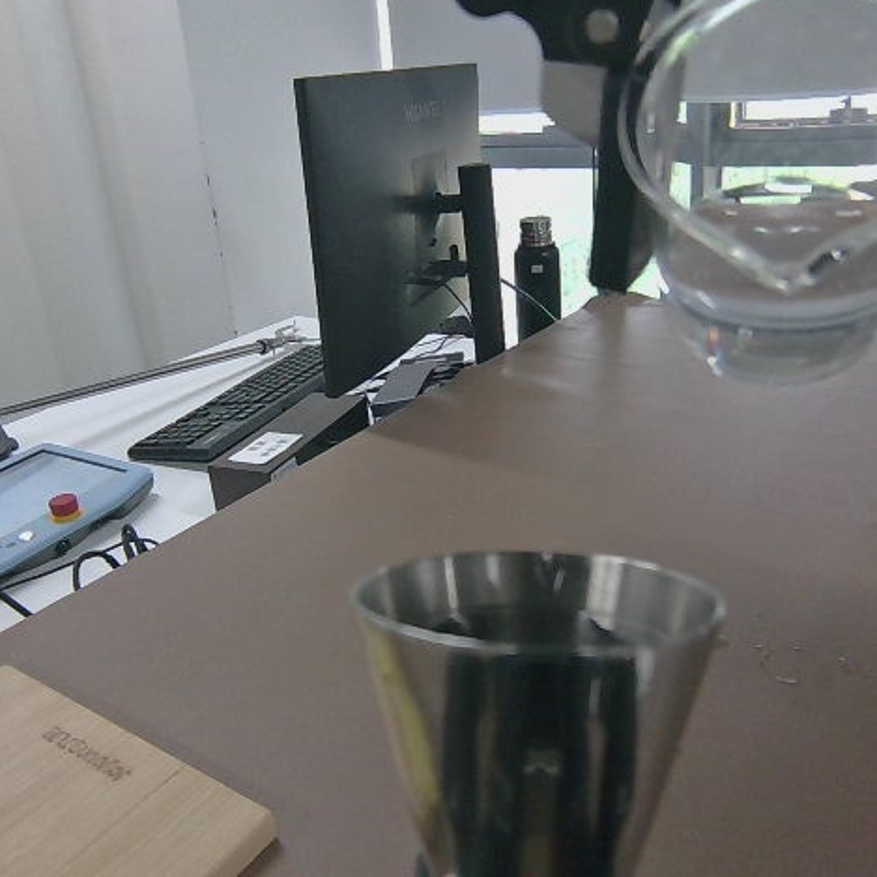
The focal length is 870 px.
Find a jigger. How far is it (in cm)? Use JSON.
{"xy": [535, 675], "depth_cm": 8.9}
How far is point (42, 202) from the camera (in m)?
2.50
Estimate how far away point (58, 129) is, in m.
2.34
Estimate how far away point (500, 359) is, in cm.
109.4
